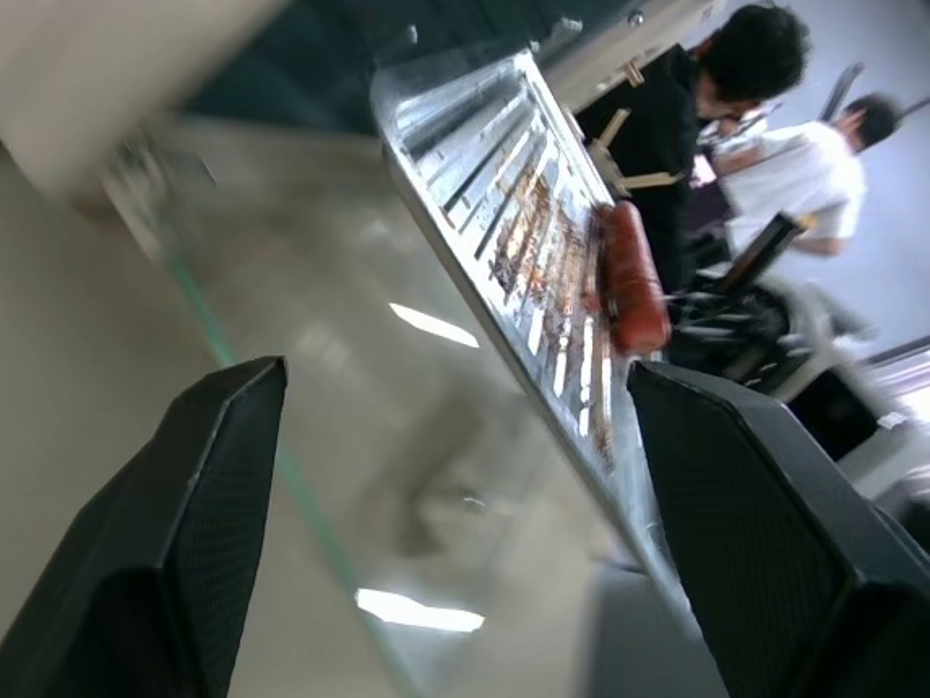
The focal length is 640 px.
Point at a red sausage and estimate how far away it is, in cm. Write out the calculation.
Pixel: (632, 286)
Endpoints: (606, 281), (656, 275)
Size in the image = √((656 − 606)² + (281 − 275)²) = 50 px
Actual size ≈ 1.9 cm
Distance = focal length × actual size ÷ size in the image = 640 × 1.9 ÷ 50 = 24.3 cm
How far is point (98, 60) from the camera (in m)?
0.120
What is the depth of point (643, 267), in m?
0.246
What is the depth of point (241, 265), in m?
0.202
